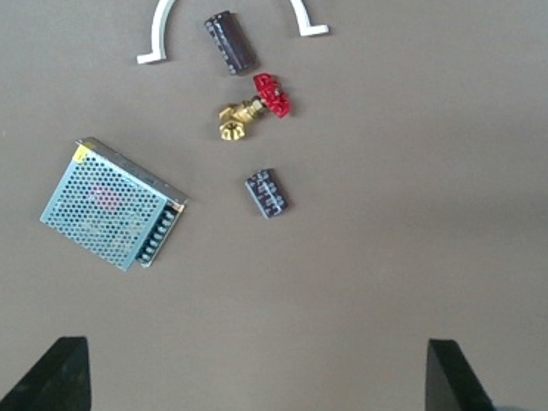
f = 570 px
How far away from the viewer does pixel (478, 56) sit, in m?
Roughly 0.576 m.
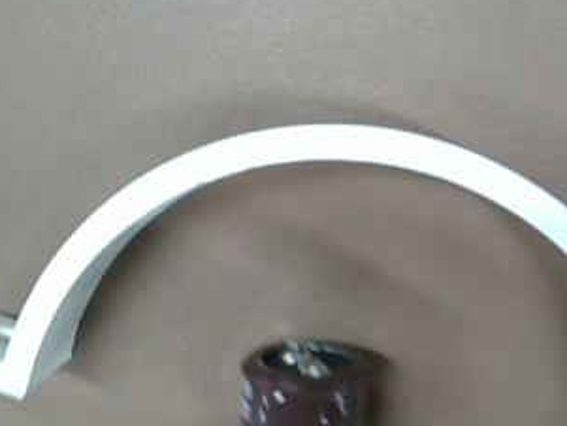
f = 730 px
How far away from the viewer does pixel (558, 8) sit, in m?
Roughly 0.162 m.
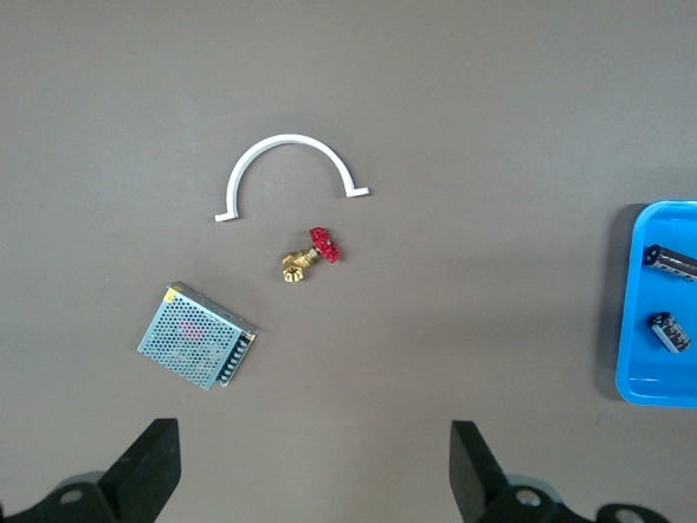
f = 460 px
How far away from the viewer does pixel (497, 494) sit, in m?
Roughly 0.111 m.
